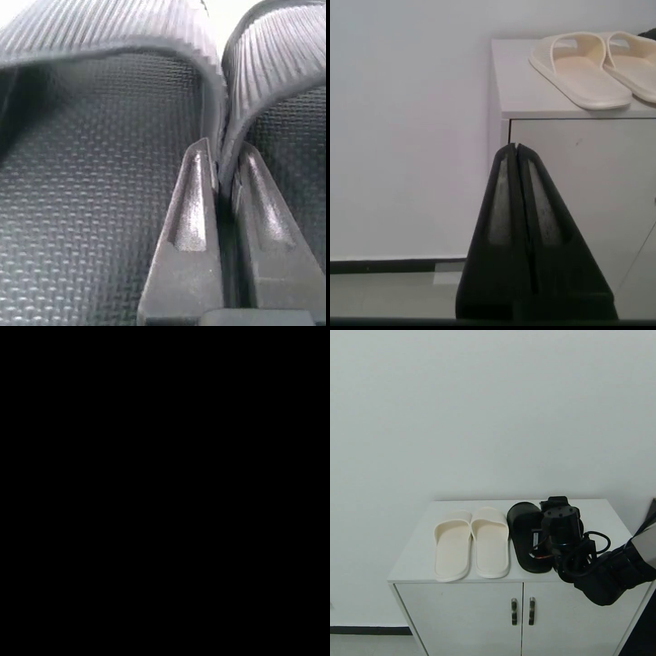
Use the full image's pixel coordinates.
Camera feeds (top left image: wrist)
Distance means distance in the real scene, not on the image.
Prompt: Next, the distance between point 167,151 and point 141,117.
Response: I'd say 2 cm.

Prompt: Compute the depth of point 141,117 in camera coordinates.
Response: It's about 13 cm away.

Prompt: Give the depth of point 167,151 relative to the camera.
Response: Somewhere near 13 cm.

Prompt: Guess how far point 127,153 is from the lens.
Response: Its depth is about 13 cm.

